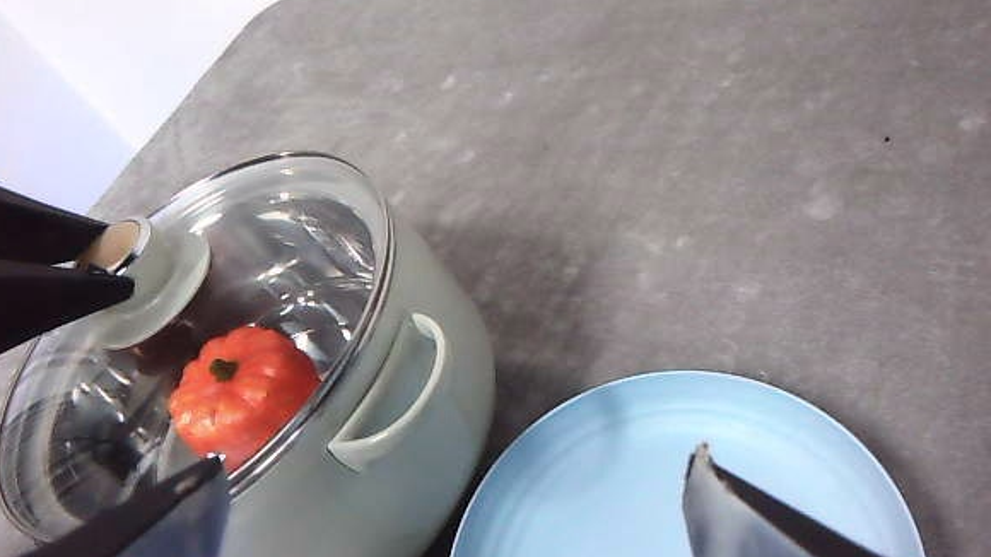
tool tip to the pumpkin along axis	0.240 meters.
horizontal and vertical TCP correction for the plate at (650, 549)	Right: 0.089 meters; down: 0.152 meters.
forward reach from the gripper tips to the lid	0.341 meters.
end effector lateral offset to the lid	Left: 0.102 meters.
camera depth of the plate	0.356 meters.
